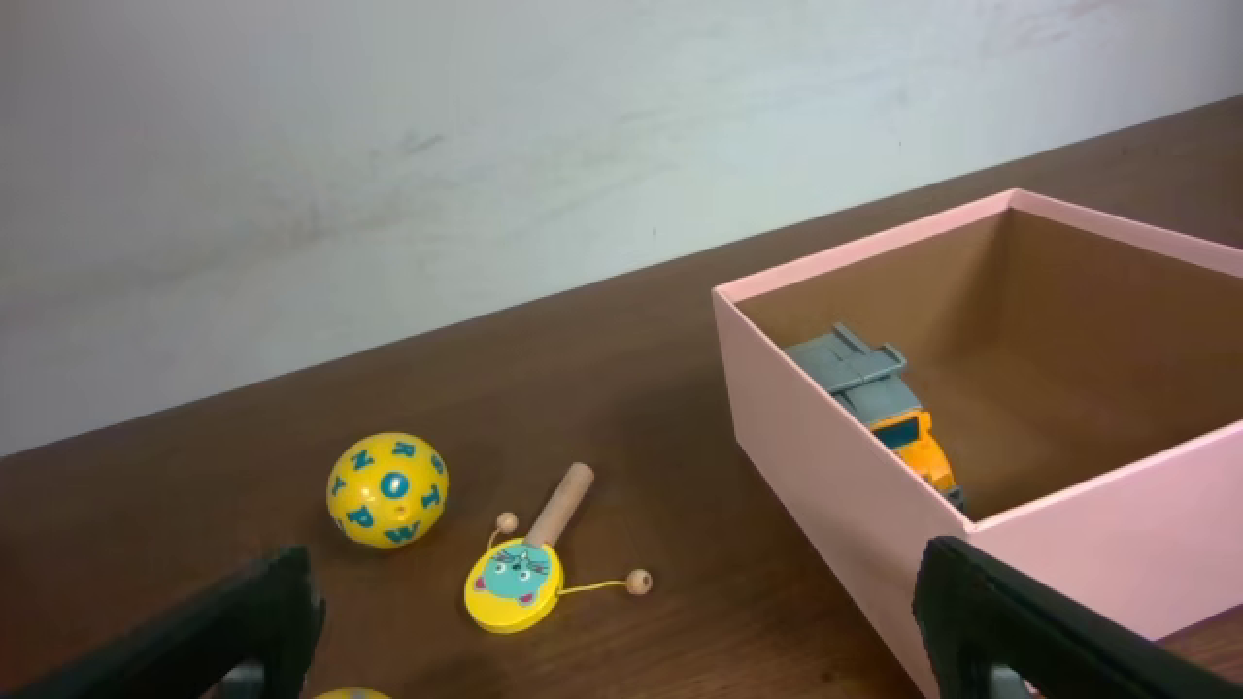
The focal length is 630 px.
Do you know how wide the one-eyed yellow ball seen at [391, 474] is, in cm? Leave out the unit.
6.1

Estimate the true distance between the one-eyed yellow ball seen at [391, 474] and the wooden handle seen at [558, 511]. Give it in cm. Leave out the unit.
9.0

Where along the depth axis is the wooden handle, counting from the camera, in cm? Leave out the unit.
34.2

